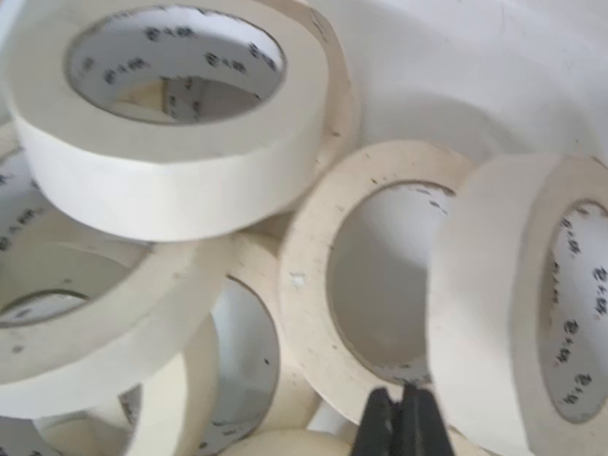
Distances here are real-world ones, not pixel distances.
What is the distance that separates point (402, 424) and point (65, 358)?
13.5 centimetres

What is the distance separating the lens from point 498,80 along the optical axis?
26.1 centimetres

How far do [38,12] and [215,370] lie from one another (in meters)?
0.174

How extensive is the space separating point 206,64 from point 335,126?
71 millimetres

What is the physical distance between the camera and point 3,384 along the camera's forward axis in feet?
0.608

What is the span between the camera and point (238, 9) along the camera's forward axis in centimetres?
23.5

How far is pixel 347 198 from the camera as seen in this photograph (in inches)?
8.69

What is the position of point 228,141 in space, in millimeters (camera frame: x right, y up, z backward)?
(-25, 29, -179)

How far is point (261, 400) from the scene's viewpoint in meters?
0.291

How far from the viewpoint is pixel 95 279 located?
0.239 m

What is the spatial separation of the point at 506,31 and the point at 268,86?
14.2 cm

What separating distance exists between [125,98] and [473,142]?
181 millimetres

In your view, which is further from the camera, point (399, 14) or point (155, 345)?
point (399, 14)

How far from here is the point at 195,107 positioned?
280 mm

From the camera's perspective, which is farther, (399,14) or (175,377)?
(399,14)

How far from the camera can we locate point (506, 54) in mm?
260

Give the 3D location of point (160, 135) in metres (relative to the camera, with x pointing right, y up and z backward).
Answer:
(-0.047, 0.031, -0.179)

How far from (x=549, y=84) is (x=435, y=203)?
0.092 metres

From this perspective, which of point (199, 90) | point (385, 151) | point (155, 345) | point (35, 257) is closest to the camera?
point (155, 345)

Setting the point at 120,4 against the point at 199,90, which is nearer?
the point at 120,4

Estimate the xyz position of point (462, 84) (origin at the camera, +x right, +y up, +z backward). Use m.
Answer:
(0.092, 0.077, -0.267)

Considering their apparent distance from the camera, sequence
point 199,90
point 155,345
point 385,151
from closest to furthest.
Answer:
point 155,345 → point 385,151 → point 199,90

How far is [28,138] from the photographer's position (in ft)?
0.604
